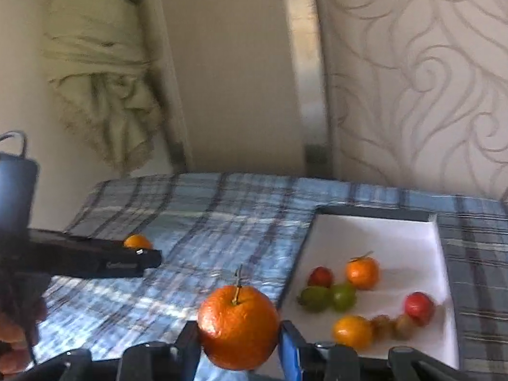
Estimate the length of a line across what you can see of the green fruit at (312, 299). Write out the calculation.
Real size: about 3.5 cm
Endpoints: (297, 299), (331, 299)
Size in the image = 331 - 297 = 34 px
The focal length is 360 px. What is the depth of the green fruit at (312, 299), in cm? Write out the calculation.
Distance = focal length * real size / size in the image = 360 * 3.5 / 34 = 37.1 cm
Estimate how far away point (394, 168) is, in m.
0.675
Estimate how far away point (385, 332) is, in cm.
30.5
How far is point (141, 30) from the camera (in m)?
0.674
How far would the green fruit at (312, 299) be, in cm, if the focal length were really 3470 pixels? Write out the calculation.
Distance = focal length * real size / size in the image = 3470 * 3.5 / 34 = 357.2 cm
